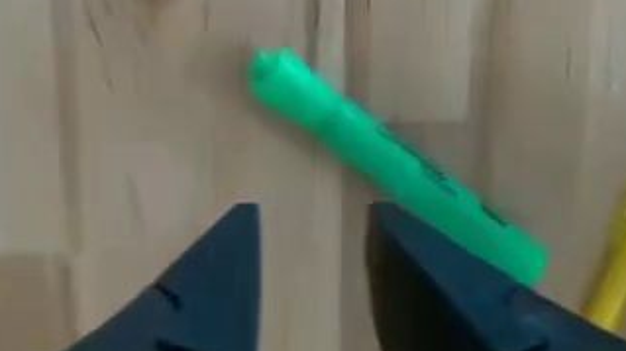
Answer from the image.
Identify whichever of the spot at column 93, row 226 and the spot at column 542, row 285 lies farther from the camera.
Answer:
The spot at column 542, row 285.
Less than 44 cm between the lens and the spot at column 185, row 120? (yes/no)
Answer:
Yes.
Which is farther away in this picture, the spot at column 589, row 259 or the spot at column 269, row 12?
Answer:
The spot at column 589, row 259.
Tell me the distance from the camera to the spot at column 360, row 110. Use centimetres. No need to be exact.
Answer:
About 21 cm.
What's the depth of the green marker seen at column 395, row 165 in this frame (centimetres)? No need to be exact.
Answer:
About 21 cm.
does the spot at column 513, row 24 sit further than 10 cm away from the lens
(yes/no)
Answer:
Yes.
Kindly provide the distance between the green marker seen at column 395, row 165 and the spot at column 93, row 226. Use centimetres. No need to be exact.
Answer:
About 10 cm.
